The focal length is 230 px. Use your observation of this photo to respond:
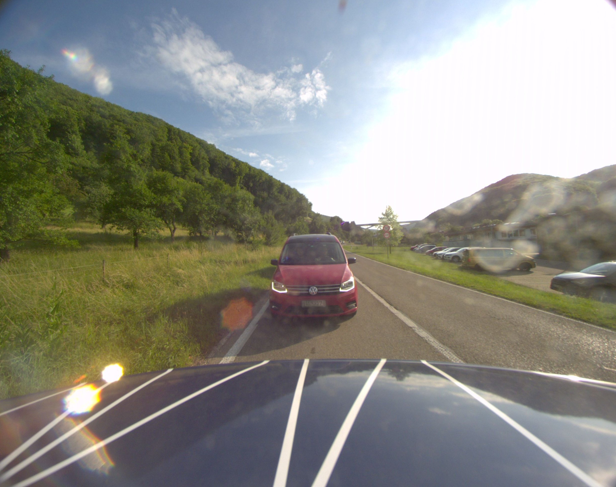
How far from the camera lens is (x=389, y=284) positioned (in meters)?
8.72

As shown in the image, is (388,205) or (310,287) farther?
(388,205)

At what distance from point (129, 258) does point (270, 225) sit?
21.1 metres

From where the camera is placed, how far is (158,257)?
15.5 meters

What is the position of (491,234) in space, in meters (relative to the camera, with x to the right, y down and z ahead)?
(39.91, -2.00, 49.63)

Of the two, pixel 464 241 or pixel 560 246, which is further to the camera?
pixel 464 241

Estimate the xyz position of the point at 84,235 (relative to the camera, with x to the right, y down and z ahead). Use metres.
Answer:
(-21.31, -0.80, 21.59)

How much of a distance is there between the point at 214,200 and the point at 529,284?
27980 millimetres

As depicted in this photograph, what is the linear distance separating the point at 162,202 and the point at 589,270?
27.3 meters

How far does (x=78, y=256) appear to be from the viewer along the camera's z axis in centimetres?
1387

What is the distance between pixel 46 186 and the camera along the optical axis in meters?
12.0

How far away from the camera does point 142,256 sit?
49.9ft

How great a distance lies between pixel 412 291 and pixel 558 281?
28.8 ft

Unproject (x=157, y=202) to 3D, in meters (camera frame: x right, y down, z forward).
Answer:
(-12.85, -3.53, 19.42)

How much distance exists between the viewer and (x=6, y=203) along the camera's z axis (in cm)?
797

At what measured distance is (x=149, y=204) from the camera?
18303 millimetres

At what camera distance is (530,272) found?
60.0 feet

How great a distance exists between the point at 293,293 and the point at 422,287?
5.90m

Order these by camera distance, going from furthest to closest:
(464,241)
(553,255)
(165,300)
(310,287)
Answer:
(464,241) → (553,255) → (165,300) → (310,287)

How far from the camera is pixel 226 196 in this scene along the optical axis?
27734 mm

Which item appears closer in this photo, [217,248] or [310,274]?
[310,274]

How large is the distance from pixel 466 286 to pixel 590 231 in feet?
96.3

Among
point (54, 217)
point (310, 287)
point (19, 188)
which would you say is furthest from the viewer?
point (54, 217)
